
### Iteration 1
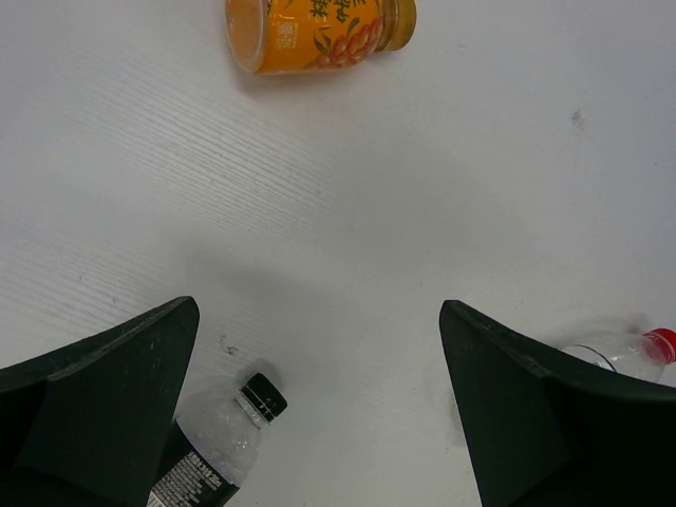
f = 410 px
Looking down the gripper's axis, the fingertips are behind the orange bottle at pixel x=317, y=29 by 161 mm.

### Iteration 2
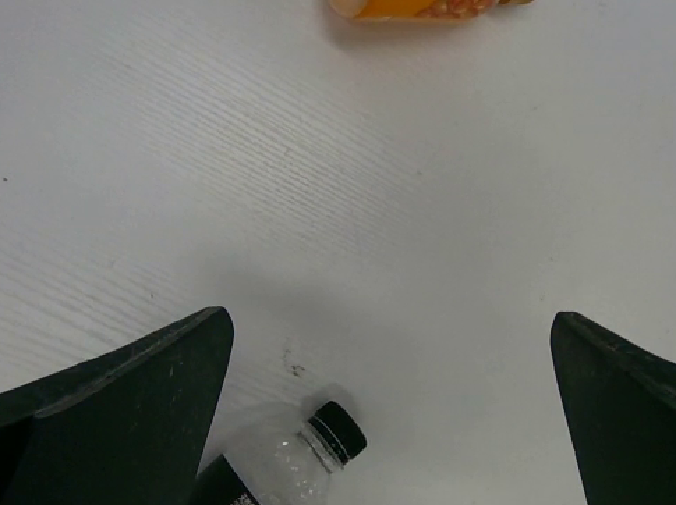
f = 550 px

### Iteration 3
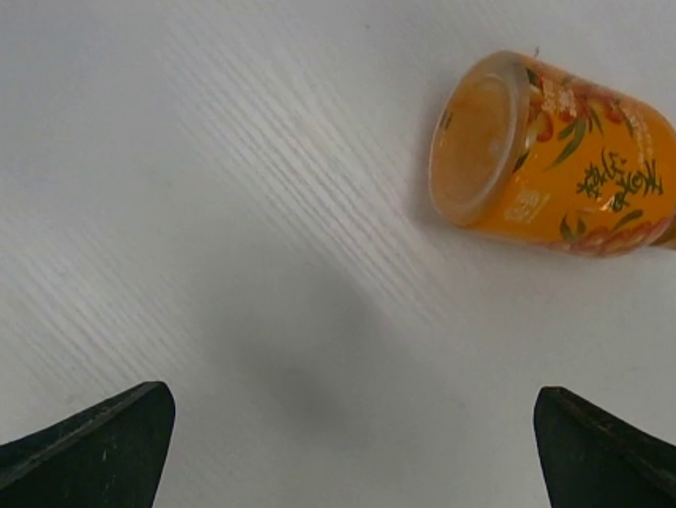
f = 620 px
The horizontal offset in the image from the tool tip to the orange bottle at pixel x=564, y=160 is 66 mm right.
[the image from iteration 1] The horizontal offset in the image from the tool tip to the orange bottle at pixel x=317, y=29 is 4 mm left.
